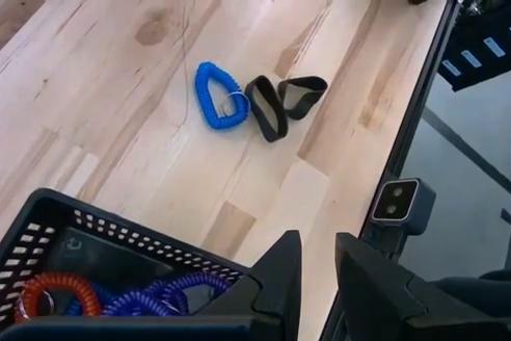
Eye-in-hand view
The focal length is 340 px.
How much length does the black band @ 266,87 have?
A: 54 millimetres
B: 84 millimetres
A: 54 millimetres
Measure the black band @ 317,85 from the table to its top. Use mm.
16 millimetres.
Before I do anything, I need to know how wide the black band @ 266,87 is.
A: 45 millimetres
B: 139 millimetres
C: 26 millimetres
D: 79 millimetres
C: 26 millimetres
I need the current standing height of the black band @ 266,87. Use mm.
18 millimetres.
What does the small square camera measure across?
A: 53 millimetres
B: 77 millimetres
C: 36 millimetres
A: 53 millimetres
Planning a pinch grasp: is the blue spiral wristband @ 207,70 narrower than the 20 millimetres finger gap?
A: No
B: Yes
A: No
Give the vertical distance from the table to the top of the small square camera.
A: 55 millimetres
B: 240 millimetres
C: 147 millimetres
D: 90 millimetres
A: 55 millimetres
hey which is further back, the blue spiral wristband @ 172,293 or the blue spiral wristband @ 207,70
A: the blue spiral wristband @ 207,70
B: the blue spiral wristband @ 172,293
A: the blue spiral wristband @ 207,70
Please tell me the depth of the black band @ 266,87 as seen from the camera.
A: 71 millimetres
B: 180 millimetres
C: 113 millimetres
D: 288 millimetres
D: 288 millimetres
